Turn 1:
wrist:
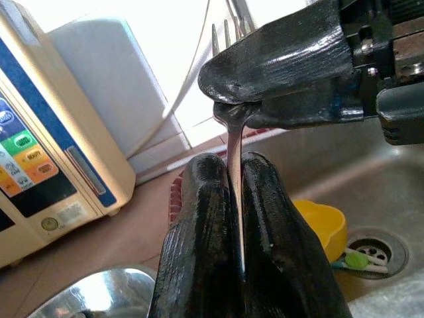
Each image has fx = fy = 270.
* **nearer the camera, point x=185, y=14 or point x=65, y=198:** Point x=65, y=198.
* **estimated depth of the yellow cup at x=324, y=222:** 36 cm.
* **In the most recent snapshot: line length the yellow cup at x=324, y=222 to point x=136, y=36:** 41 cm.
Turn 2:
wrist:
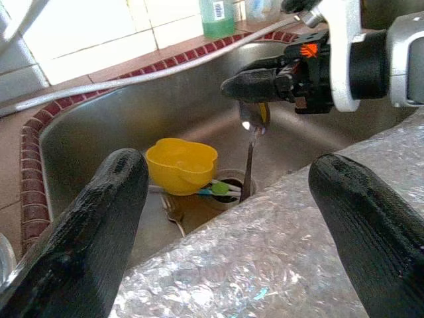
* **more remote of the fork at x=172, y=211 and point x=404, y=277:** The fork at x=172, y=211.
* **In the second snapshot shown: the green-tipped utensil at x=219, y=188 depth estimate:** 41 cm.
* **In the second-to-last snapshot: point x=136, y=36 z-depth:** 44 cm.
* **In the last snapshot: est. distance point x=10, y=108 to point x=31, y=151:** 12 cm.
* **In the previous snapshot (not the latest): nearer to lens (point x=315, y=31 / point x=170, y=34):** Point x=315, y=31.
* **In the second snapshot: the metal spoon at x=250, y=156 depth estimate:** 45 cm.
